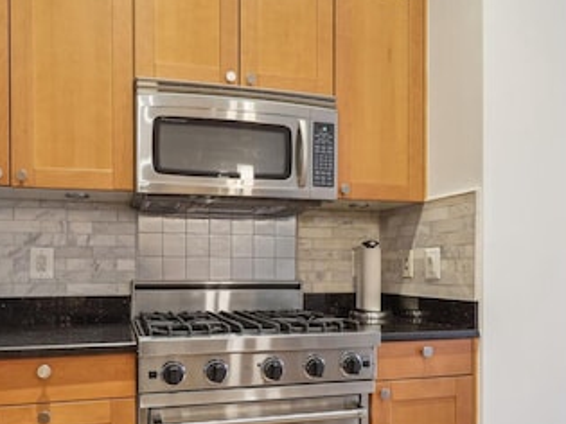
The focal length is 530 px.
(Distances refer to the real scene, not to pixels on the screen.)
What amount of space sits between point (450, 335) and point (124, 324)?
1243mm

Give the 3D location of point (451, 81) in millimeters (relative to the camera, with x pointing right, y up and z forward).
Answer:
(661, 509, 2242)

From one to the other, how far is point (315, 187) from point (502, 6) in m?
0.96

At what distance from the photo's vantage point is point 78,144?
1850 millimetres

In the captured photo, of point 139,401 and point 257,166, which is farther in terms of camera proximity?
point 257,166

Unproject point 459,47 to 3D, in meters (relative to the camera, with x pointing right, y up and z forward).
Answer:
(0.68, 0.63, 2.21)

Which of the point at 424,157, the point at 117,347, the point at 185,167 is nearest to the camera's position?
the point at 117,347

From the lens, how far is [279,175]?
2061mm

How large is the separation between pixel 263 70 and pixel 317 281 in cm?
98

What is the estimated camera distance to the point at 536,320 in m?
2.10

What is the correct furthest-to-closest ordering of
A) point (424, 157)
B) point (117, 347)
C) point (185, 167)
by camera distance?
point (424, 157)
point (185, 167)
point (117, 347)

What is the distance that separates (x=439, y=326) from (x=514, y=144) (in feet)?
2.44

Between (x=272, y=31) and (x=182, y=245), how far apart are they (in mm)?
936

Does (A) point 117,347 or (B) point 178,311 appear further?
(B) point 178,311

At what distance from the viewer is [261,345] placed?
171 centimetres

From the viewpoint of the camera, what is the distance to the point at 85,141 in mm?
1860

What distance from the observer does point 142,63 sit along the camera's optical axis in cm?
194

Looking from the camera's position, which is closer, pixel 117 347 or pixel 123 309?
pixel 117 347

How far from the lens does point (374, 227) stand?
2639 millimetres

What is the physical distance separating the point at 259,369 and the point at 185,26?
127 cm

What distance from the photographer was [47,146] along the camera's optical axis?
5.96ft

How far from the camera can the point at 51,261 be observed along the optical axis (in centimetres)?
206

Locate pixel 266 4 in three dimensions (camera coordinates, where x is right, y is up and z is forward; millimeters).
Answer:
(-73, 794, 2137)
